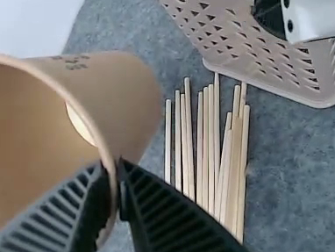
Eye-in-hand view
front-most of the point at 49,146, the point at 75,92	the point at 75,92
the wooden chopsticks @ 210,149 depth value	0.353 m
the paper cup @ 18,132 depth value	0.178 m
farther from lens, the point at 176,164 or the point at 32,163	the point at 176,164
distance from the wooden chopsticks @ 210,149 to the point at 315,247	0.107 m
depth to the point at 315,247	0.318 m
